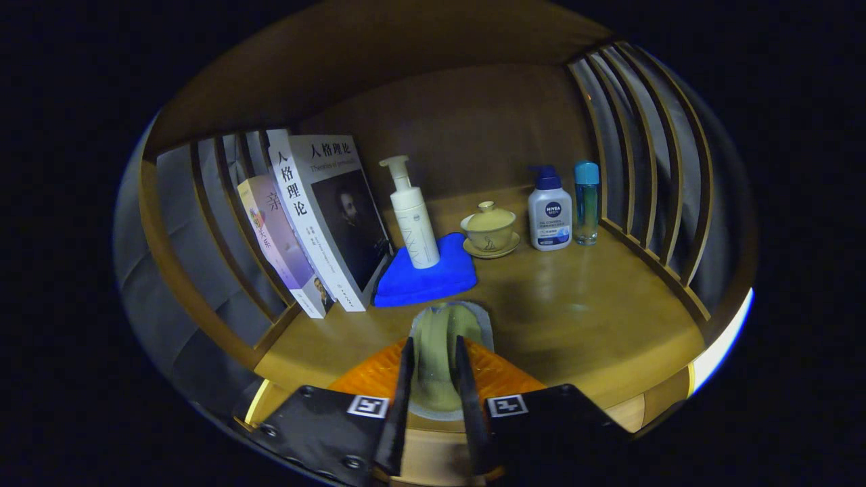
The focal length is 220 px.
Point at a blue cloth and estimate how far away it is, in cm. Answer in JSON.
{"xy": [410, 285], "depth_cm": 27.1}
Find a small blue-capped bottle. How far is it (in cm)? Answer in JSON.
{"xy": [584, 168], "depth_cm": 22.2}
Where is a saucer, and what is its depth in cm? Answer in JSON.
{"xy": [470, 249], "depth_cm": 32.7}
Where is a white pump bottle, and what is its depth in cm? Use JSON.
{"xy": [407, 200], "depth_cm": 27.4}
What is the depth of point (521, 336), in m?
0.184
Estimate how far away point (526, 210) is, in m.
0.354
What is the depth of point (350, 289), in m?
0.259
